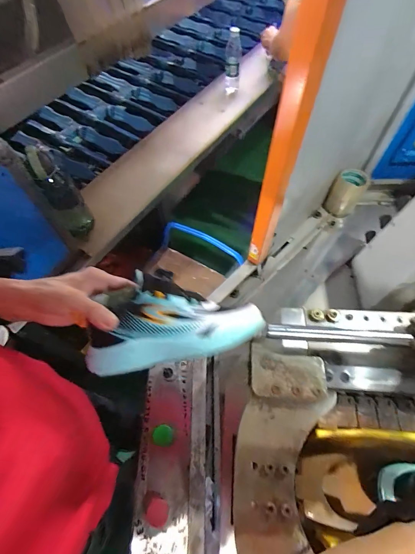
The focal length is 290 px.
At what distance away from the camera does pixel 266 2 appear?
211.0cm

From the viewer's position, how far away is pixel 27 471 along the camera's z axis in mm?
244

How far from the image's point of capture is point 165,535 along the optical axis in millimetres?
520

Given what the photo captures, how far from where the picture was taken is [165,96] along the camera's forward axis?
60.79 inches

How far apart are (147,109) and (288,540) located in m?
1.739

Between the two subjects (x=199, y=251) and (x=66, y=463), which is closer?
(x=66, y=463)

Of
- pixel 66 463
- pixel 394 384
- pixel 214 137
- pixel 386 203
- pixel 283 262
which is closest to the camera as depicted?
pixel 66 463

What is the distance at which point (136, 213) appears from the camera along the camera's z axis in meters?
1.086

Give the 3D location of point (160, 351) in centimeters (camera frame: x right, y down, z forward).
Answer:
(-5.5, 8.7, 34.1)

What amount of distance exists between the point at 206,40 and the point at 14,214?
6.094ft

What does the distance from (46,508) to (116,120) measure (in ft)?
5.333

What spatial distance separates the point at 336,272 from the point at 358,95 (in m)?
0.528

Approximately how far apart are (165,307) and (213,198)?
1.726 meters

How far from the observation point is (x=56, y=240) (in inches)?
31.40

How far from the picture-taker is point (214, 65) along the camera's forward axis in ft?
5.711

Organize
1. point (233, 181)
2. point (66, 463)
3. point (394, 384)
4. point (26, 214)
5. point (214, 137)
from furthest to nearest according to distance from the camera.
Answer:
point (233, 181) > point (214, 137) > point (26, 214) > point (394, 384) > point (66, 463)

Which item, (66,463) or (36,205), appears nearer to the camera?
(66,463)

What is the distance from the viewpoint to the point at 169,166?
45.69 inches

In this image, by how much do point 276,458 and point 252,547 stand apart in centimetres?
10.3

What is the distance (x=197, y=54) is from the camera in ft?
5.948

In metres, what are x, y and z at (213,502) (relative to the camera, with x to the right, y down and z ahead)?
(0.011, 0.467, 0.599)

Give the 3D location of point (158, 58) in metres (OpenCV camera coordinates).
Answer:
(-0.285, -1.276, 1.691)
